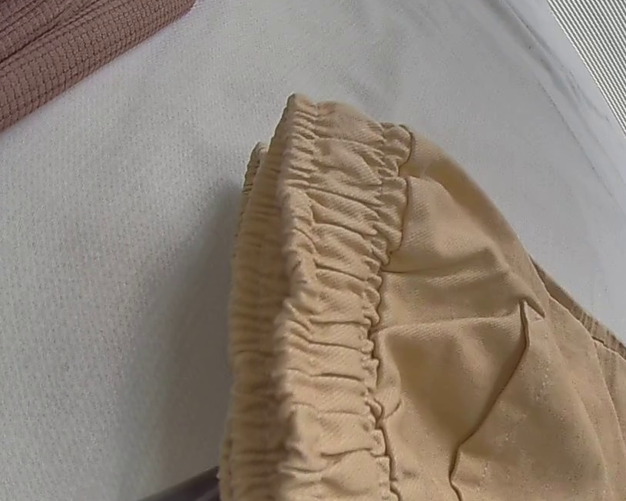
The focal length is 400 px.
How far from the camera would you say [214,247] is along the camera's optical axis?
0.128 meters

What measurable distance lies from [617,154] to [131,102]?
83.5 centimetres

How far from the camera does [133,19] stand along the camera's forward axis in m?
0.125

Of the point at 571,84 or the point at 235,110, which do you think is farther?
the point at 571,84

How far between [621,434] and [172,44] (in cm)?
32.7

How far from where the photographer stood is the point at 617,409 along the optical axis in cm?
21.0

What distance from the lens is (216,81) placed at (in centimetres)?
14.8

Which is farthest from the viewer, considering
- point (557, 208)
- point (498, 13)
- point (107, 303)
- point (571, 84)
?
point (571, 84)

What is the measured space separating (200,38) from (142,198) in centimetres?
7.1

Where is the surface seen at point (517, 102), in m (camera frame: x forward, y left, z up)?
(0.314, -0.176, 0.138)

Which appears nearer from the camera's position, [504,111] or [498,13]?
[504,111]

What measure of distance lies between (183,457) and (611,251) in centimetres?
43.1

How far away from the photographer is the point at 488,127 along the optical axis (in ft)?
0.851

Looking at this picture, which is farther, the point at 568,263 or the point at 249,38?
the point at 568,263

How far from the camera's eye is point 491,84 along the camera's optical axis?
0.290 m

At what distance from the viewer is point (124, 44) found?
124 mm

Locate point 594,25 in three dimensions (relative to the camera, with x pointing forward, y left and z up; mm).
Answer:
(848, -754, 675)

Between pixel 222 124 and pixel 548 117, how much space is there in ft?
1.174

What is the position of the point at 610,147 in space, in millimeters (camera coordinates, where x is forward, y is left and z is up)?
(596, -548, 207)

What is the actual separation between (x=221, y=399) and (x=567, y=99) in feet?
1.876

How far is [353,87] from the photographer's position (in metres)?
0.190

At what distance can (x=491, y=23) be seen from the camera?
1.138 ft

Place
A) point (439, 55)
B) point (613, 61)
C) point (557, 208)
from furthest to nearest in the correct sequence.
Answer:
point (613, 61), point (557, 208), point (439, 55)
